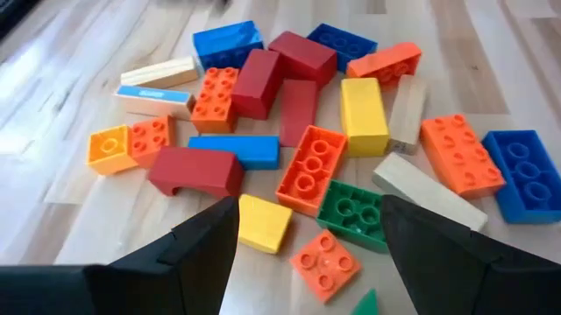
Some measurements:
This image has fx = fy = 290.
The sideways and vertical offset from the gripper's axis to the green block at pixel (349,210) is 3.5 cm right and 4.4 cm down.
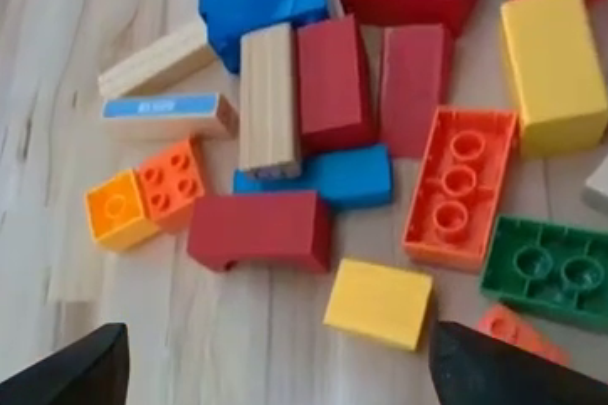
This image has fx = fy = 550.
The sideways and vertical offset from the gripper's axis to the yellow cube at pixel (556,83) is 11.7 cm right and 4.7 cm up.
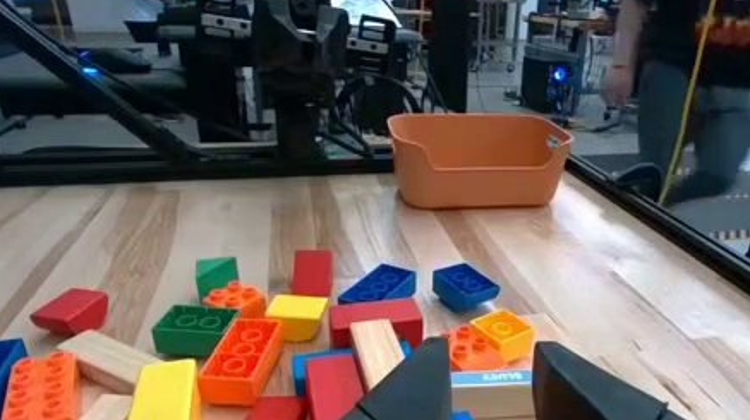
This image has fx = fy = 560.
The sideways and vertical offset from the gripper's axis to the orange block at pixel (43,384) is 23.4 cm left and 11.3 cm down.
